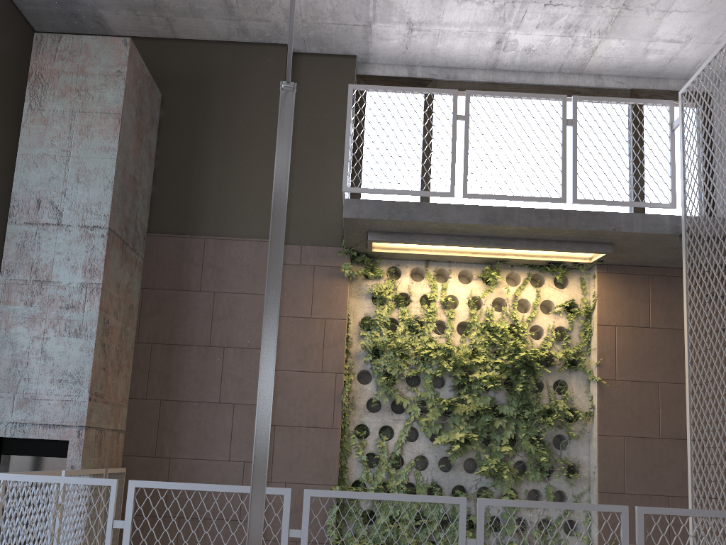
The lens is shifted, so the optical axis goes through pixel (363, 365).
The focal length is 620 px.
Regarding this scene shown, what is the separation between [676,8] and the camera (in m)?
5.32

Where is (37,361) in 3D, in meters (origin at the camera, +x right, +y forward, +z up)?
(-2.48, 4.74, 0.04)

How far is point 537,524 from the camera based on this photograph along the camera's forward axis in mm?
5611

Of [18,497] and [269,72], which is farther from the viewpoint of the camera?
[269,72]

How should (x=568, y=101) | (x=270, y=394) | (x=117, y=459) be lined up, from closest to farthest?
(x=270, y=394)
(x=117, y=459)
(x=568, y=101)

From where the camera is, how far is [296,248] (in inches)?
230

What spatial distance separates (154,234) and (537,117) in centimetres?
391

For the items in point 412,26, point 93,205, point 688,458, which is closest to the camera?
point 688,458

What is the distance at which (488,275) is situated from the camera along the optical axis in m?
5.77

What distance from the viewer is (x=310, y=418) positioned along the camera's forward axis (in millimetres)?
5606

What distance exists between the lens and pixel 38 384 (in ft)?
15.5

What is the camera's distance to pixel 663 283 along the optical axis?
5.75 meters

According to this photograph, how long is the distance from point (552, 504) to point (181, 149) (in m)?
4.62

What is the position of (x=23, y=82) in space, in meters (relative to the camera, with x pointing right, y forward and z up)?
(-3.21, 5.86, 2.67)

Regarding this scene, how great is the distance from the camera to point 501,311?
20.0 ft

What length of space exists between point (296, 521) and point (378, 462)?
90cm

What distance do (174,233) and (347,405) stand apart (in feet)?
7.41

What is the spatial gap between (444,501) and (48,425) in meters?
3.08

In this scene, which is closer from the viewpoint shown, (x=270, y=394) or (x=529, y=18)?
(x=270, y=394)

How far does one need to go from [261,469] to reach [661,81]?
20.0 ft

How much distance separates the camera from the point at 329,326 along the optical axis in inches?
226

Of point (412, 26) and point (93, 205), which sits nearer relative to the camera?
point (93, 205)

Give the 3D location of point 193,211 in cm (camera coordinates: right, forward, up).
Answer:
(-157, 578, 144)
